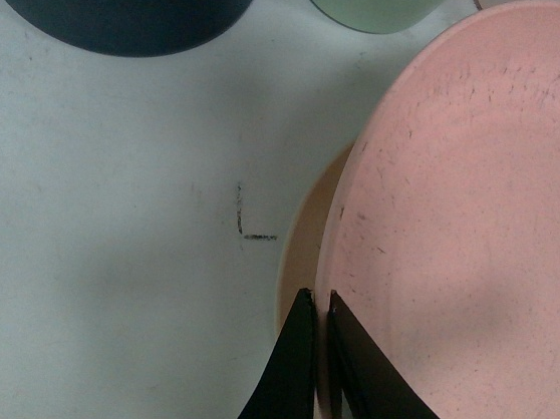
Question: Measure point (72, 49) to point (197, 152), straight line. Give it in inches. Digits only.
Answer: 3.6

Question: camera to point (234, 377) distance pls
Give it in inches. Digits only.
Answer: 7.1

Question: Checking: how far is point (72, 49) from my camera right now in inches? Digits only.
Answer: 8.4

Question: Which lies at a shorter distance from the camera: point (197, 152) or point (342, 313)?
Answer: point (342, 313)

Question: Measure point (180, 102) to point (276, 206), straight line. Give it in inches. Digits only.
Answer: 3.1

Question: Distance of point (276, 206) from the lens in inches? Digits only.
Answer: 8.2

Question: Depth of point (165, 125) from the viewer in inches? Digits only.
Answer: 8.3

